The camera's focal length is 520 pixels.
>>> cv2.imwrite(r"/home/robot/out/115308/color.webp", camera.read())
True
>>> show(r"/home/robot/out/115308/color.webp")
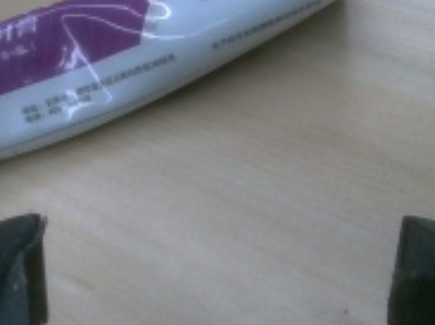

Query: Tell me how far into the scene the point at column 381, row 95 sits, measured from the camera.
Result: 16.1cm
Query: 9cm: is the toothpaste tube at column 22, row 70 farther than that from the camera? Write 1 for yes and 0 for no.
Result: 1
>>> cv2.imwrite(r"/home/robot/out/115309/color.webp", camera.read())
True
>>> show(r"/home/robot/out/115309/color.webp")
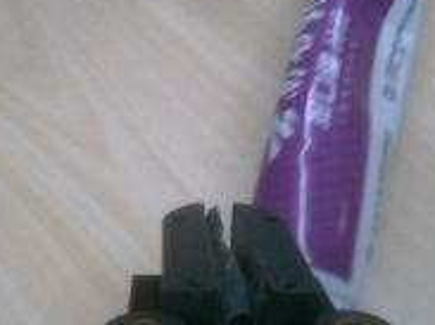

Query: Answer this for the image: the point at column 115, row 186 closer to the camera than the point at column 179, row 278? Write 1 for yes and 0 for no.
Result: 0
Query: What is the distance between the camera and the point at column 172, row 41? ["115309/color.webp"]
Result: 18.2cm
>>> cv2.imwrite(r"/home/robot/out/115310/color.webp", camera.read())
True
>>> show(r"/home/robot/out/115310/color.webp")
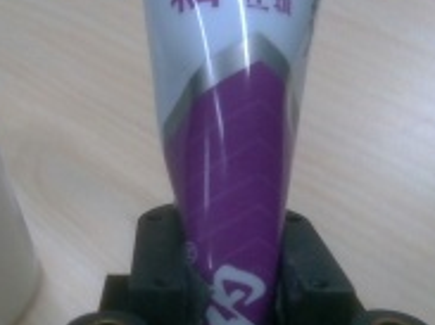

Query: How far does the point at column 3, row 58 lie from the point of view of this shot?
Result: 33.3cm
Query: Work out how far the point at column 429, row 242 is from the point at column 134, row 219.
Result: 14.0cm
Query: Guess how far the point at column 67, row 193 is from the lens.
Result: 25.9cm
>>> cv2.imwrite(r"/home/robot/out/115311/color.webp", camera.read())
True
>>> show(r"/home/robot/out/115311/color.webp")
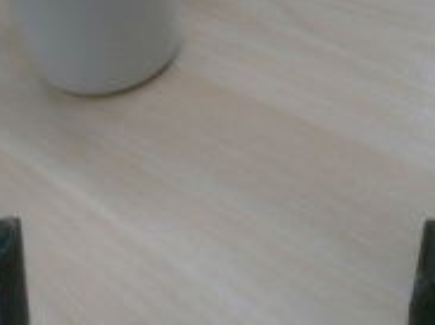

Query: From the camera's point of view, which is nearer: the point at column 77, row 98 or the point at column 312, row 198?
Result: the point at column 312, row 198
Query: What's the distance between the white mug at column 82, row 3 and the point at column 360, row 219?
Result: 12.8cm
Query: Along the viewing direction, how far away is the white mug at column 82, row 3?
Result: 19.6cm
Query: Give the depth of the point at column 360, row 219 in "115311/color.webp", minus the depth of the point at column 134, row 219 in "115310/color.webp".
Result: -7.5cm
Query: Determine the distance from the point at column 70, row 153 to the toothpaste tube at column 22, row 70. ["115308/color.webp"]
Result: 2.8cm
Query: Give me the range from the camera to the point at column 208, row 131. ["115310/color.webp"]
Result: 8.2cm
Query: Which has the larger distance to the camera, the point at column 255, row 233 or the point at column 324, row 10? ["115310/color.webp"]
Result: the point at column 324, row 10
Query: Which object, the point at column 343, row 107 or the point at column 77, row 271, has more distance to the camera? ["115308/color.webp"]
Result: the point at column 343, row 107
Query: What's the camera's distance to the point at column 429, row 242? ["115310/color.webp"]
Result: 25.0cm
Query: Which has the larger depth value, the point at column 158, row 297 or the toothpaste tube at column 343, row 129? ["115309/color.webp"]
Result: the toothpaste tube at column 343, row 129
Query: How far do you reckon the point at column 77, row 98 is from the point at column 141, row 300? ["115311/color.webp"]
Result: 11.1cm
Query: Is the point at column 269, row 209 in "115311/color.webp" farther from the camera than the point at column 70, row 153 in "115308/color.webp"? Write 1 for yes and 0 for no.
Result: 1
